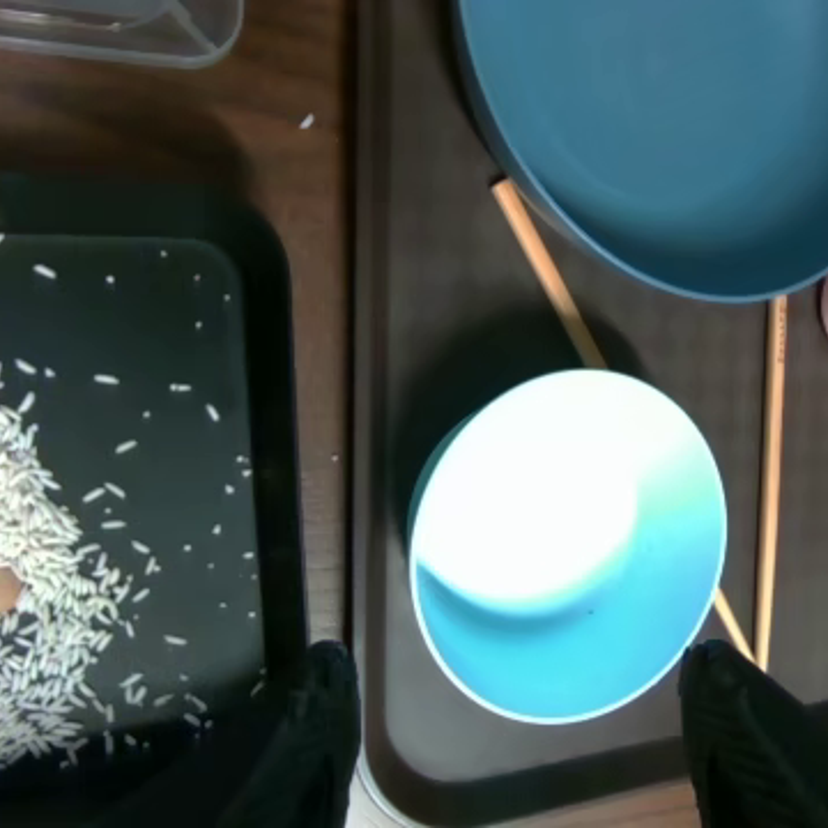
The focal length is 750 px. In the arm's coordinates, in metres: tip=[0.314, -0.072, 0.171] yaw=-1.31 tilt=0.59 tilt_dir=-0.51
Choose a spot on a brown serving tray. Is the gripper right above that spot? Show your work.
Brown serving tray: at (458, 334)
Going straight down, the gripper lands at: (298, 494)
Gap right in the picture ≈ 0.061 m
Gap up in the picture ≈ 0.054 m
Picture right, in the arm's axes = (cos(yaw), sin(yaw)) = (cos(-1.31), sin(-1.31)) = (0.258, -0.966)
Picture up, in the arm's axes = (-sin(yaw), cos(yaw)) = (0.966, 0.258)
Move = gap right · picture right + gap up · picture up = 0.061 · (0.258, -0.966) + 0.054 · (0.966, 0.258) = (0.068, -0.045) m
Goal = tip + move = (0.314, -0.072) + (0.068, -0.045) = (0.382, -0.117) m
Length of the move = √(0.068² + (-0.045)²) = 0.082 m
Lined up (within 0.02 m)? 0.082 ≥ 0.02, so no
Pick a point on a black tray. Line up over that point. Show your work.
Black tray: at (157, 233)
Going straight down, the gripper lands at: (298, 494)
Gap right in the picture ≈ -0.041 m
Gap up in the picture ≈ 0.083 m
Picture right, in the arm's axes = (cos(yaw), sin(yaw)) = (cos(-1.31), sin(-1.31)) = (0.258, -0.966)
Picture up, in the arm's axes = (-sin(yaw), cos(yaw)) = (0.966, 0.258)
Move = gap right · picture right + gap up · picture up = -0.041 · (0.258, -0.966) + 0.083 · (0.966, 0.258) = (0.070, 0.061) m
Goal = tip + move = (0.314, -0.072) + (0.070, 0.061) = (0.384, -0.011) m
Length of the move = √(0.070² + 0.061²) = 0.093 m
Lined up before the move (within 0.02 m)? 0.093 ≥ 0.02, so no
